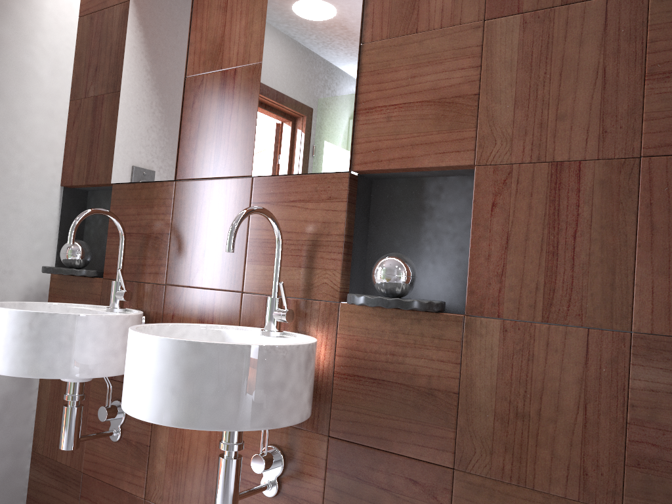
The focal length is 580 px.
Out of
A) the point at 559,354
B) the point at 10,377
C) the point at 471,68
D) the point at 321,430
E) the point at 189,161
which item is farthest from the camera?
the point at 10,377

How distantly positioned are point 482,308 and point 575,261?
21 centimetres

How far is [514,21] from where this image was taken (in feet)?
3.99

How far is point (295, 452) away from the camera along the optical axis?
1.43 meters

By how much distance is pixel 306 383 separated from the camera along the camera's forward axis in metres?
1.24

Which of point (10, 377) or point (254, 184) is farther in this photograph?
point (10, 377)

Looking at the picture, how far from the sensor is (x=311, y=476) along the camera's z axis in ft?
4.59

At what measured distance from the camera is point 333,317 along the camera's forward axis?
1.40 metres

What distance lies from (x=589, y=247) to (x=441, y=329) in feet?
1.12

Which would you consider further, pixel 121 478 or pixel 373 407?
pixel 121 478

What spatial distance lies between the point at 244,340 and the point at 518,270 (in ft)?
2.24

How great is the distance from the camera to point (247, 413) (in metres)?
1.12

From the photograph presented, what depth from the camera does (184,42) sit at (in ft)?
5.91

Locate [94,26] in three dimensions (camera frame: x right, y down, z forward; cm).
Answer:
(-87, -81, 210)

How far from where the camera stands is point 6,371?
1.46m

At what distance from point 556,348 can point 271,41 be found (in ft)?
3.55

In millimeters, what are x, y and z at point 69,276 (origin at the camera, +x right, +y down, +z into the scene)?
(-932, 86, 2039)

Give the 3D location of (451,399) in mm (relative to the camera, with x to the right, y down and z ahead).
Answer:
(241, 310, 1219)

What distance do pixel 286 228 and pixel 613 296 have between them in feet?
2.59

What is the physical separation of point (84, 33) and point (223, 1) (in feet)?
2.33

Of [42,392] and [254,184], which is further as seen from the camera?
[42,392]

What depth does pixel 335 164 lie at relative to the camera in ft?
4.71

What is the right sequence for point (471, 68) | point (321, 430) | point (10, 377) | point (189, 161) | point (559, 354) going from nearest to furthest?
point (559, 354)
point (471, 68)
point (321, 430)
point (189, 161)
point (10, 377)
